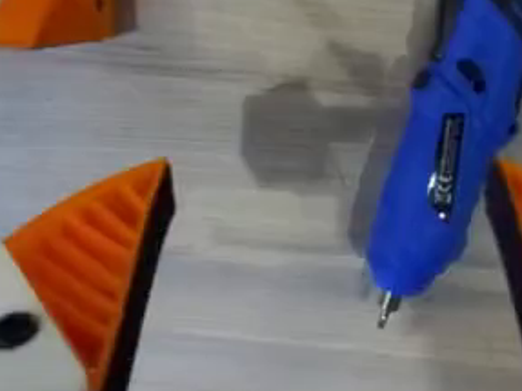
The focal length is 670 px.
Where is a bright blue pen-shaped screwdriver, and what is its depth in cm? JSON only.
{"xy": [464, 110], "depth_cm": 30.2}
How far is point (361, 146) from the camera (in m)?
0.350
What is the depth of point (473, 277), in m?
0.364
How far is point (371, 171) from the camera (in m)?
0.353
